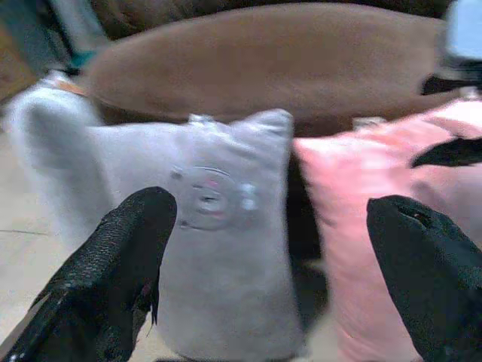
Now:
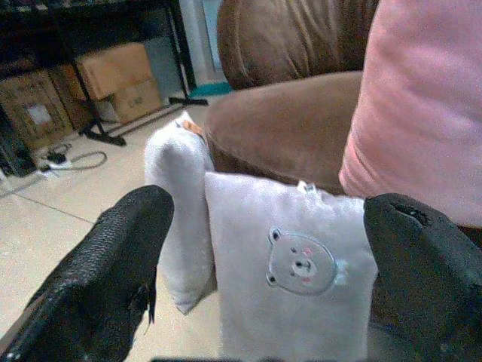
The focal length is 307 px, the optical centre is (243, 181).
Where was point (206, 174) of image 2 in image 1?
[90, 130]
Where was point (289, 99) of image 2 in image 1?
[173, 40]
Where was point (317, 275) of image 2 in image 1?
[227, 206]
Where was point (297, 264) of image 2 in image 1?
[205, 199]
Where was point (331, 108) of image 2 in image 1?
[218, 41]
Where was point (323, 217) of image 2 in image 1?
[222, 146]
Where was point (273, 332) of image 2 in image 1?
[195, 277]
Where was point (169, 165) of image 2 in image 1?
[45, 129]
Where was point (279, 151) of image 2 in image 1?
[170, 92]
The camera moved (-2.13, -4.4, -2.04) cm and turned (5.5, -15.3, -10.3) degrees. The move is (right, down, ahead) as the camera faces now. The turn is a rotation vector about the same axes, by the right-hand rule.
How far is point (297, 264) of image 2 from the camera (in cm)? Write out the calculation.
In image 1: (205, 199)
Lens distortion: small
Corrected for the turn = (205, 199) rotated by (-5.5, 15.3, 10.3) degrees = (282, 229)
Disparity in y = 229 − 264 = -35 px
Pixels from centre = 229 − 181 = 48 px
Depth = (focal length × move down − pixels from centre × move ahead) ÷ disparity = (307 × (-4.4) − 48 × (-2.04)) ÷ (-35) = (-1350.8 − (-97.92)) ÷ (-35) = -1252.88 ÷ (-35) = 35.8 cm
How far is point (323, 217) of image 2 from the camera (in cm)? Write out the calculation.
In image 1: (222, 146)
Lens distortion: small
Corrected for the turn = (222, 146) rotated by (-5.5, 15.3, 10.3) degrees = (308, 179)
Disparity in y = 179 − 217 = -38 px
Pixels from centre = 179 − 181 = -2 px
Depth = (focal length × move down − pixels from centre × move ahead) ÷ disparity = (307 × (-4.4) − (-2) × (-2.04)) ÷ (-38) = (-1350.8 − 4.08) ÷ (-38) = -1354.88 ÷ (-38) = 35.7 cm
